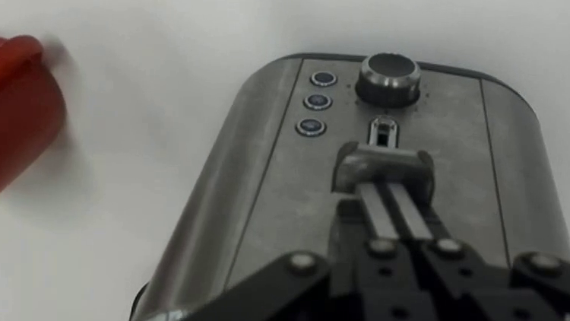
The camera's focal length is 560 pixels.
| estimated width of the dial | 2.6 cm |
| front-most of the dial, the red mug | the dial |
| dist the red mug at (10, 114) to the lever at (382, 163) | 21.7 cm |
